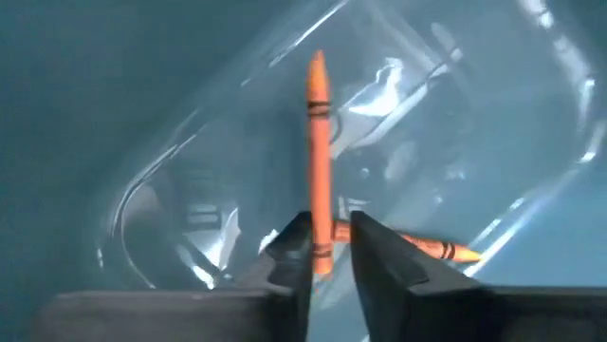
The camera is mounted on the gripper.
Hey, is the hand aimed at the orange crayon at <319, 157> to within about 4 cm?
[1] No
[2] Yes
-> 2
